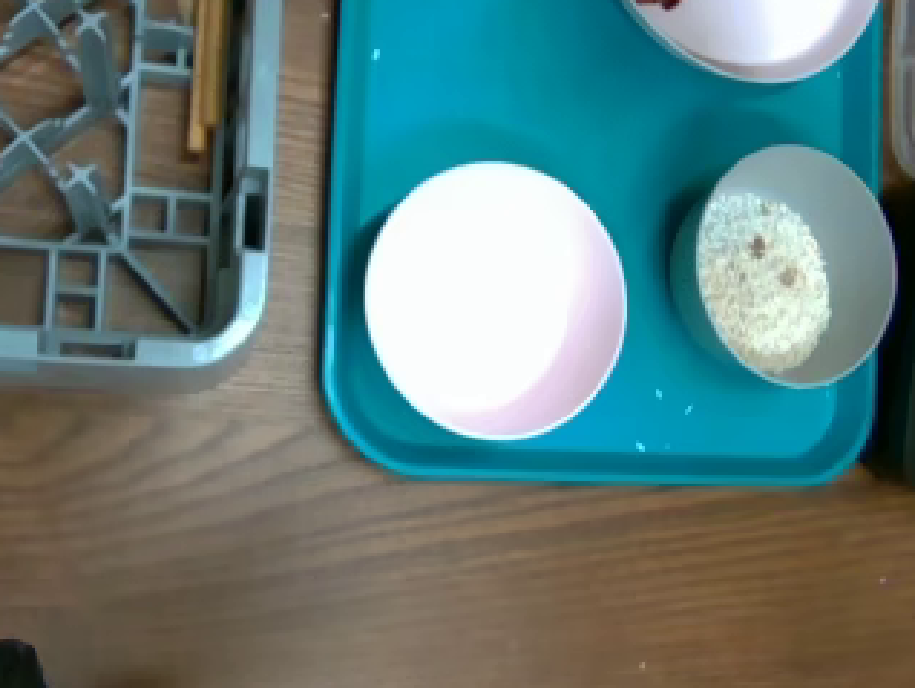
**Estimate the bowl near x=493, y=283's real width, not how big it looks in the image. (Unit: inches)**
4.6 inches.

